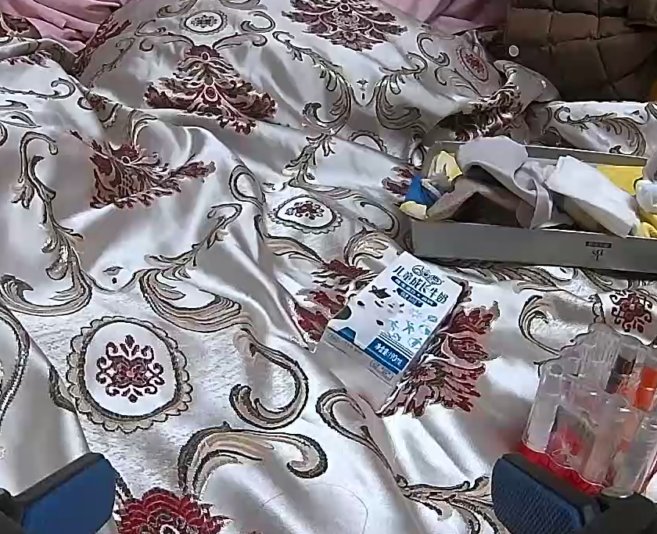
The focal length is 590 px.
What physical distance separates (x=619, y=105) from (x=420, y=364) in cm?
64.5

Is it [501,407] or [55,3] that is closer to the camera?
[501,407]

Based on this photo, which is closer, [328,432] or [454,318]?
[328,432]

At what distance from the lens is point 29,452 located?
196 mm

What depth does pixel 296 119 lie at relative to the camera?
2.302ft

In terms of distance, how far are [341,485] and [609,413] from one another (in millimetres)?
145

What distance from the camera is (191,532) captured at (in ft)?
0.677

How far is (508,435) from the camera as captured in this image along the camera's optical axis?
316mm

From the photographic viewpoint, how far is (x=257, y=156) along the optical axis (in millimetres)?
655

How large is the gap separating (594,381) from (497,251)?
0.234 m

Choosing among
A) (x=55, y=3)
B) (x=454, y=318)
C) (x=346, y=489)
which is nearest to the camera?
(x=346, y=489)

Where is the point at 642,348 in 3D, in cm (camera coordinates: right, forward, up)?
(18.6, 30.9, -4.4)

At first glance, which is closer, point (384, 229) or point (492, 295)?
point (492, 295)

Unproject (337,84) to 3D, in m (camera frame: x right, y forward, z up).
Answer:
(0.012, 0.707, 0.229)

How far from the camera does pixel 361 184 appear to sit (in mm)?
652

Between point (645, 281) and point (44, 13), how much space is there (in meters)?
0.915

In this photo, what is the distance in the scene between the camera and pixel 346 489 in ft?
0.778

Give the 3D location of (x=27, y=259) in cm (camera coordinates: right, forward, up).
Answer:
(-18.8, 33.4, 0.8)

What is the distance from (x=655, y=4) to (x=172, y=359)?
86.8cm

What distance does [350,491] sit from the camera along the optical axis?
0.236 meters

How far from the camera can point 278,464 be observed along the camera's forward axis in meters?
0.247

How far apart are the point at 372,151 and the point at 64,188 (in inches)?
15.27

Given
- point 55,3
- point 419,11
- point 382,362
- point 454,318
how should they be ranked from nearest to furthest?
point 382,362 < point 454,318 < point 55,3 < point 419,11
